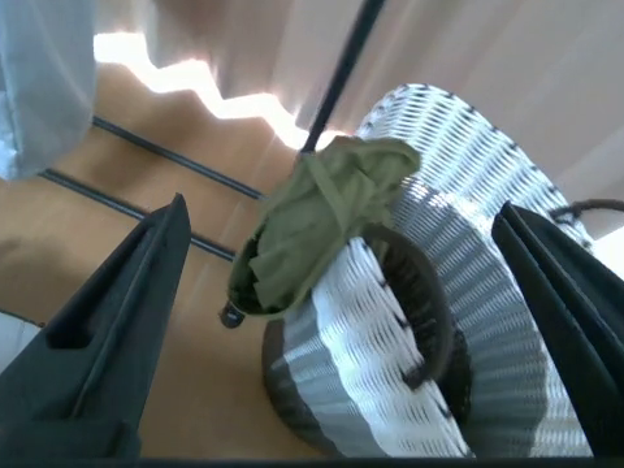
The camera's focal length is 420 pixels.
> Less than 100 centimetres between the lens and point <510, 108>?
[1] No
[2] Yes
[2] Yes
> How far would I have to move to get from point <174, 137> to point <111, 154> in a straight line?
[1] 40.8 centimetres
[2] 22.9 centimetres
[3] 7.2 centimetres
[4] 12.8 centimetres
[4] 12.8 centimetres
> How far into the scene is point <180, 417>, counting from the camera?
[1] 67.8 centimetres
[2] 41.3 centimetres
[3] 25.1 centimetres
[1] 67.8 centimetres
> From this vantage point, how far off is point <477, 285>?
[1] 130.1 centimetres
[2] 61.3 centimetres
[2] 61.3 centimetres
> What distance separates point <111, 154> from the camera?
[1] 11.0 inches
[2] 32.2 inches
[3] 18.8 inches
[2] 32.2 inches
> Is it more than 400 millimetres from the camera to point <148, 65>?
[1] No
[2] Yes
[2] Yes
